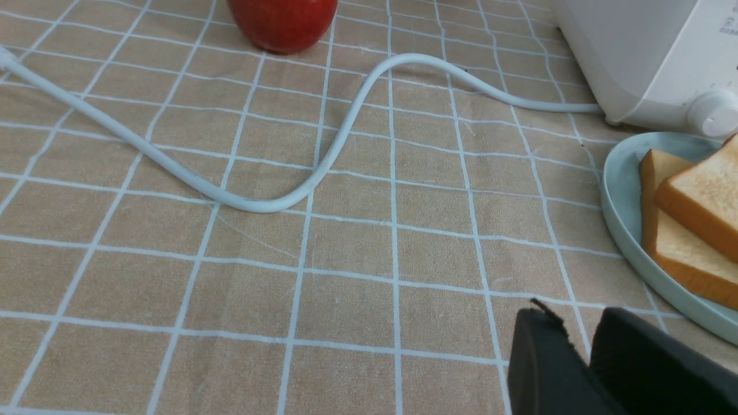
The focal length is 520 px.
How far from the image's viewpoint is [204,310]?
0.743 feet

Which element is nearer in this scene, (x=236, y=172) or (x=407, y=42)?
(x=236, y=172)

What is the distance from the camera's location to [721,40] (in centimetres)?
33.8

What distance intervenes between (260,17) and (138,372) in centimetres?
24.4

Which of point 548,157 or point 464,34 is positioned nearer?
point 548,157

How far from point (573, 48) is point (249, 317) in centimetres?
39.3

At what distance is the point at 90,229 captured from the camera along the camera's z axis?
241 mm

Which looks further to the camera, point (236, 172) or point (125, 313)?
point (236, 172)

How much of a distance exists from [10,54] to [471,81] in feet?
1.020

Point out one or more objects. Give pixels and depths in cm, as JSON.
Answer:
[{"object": "plate", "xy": [620, 191], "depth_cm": 34.8}]

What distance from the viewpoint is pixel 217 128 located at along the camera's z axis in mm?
311

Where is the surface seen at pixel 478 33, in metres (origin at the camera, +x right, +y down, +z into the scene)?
(0.102, -0.174, 0.501)

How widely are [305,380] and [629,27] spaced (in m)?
0.352

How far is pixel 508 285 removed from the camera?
282 mm

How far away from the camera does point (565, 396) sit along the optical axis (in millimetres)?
84

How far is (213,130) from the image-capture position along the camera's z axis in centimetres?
30.9

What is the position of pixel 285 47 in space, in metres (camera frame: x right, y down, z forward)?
(-0.063, -0.121, 0.378)

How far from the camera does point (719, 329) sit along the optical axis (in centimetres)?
28.1
